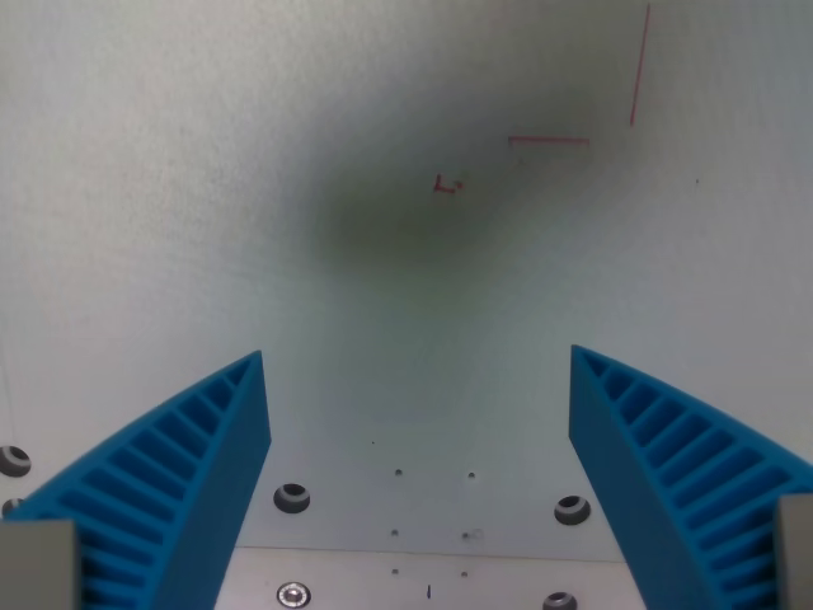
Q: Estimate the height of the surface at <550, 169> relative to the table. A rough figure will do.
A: about 0 in
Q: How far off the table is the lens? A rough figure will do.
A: about 13 in
